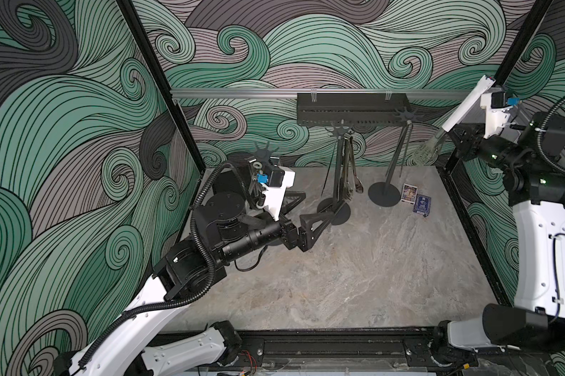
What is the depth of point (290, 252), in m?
0.96
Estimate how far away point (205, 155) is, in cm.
123.0
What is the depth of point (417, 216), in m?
1.08
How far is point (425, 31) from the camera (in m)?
0.84
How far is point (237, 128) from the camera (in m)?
1.12
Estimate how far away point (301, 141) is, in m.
1.18
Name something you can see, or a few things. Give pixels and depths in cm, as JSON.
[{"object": "black tipped locking tongs", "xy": [348, 142], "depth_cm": 75.0}, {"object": "black base rail", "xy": [421, 345], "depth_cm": 75.9}, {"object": "blue playing card box", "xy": [422, 205], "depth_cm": 107.7}]
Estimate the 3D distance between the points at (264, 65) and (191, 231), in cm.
72.2
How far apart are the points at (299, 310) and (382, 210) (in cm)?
51.5
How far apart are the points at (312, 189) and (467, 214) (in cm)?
68.6
